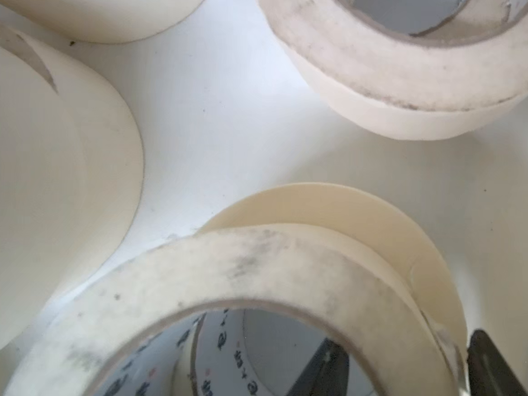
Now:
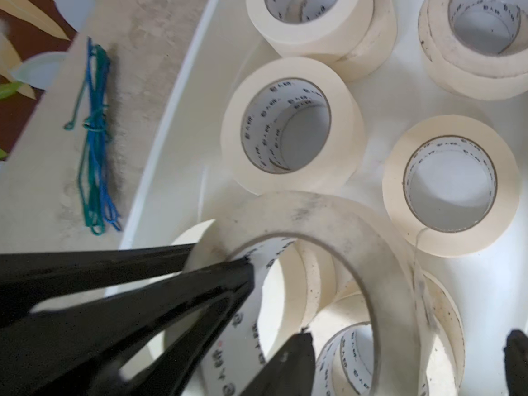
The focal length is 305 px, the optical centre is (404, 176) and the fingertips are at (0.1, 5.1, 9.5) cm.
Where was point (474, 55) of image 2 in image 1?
[363, 34]
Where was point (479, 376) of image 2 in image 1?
out of view
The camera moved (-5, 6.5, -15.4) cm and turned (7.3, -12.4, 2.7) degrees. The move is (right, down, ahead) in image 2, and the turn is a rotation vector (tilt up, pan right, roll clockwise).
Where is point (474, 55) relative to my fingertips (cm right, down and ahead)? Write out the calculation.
Same point in image 1: (363, 34)
Lens distortion: small
Without the rotation = (363, 34) rotated by (-7.3, 12.4, -2.7) degrees = (424, 80)
Parallax in x = 424 − 474 = -50 px
Pixels from centre = 424 − 404 = 20 px
Depth = (focal length × move right − pixels from centre × move ahead) ÷ parallax = (305 × (-5) − 20 × (-15.4)) ÷ (-50) = (-1525 − (-308)) ÷ (-50) = -1217 ÷ (-50) = 24.3 cm
Right of the camera ≈ 5.5 cm
Down from the camera ≈ -8.9 cm
Offset = (right, down, depth) − fingertips = (5.5, -8.9, 24.3) − (0.1, 5.1, 9.5) = (5.4, -14.0, 14.8) cm
Between the fingers? no
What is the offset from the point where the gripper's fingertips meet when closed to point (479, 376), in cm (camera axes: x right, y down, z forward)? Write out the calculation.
Same point in image 1: out of view, so can't triangulate
Estimated depth ≈ 25.5 cm
Right of the camera ≈ 6.3 cm
Down from the camera ≈ 15.7 cm
Offset = (right, down, depth) − fingertips = (6.3, 15.7, 25.5) − (0.1, 5.1, 9.5) = (6.2, 10.6, 16.0) cm
Between the fingers? no
